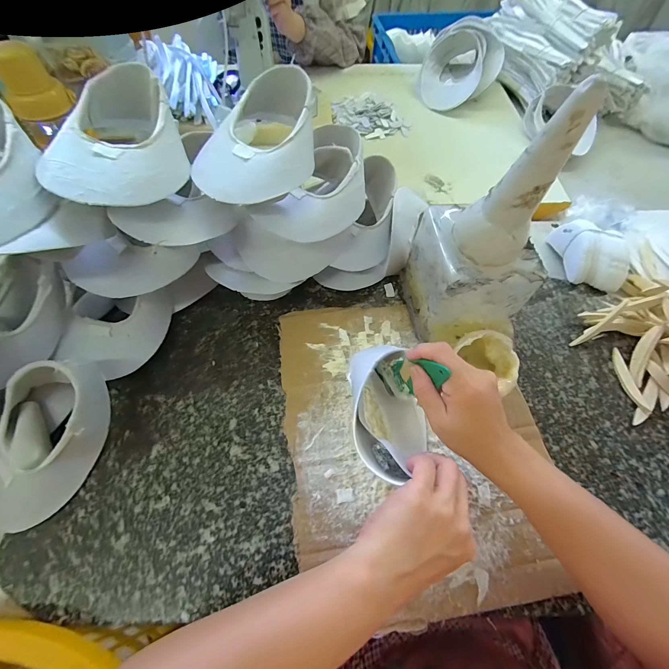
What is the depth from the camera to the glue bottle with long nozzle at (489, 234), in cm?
32.4
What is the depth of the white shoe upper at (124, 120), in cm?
30.2
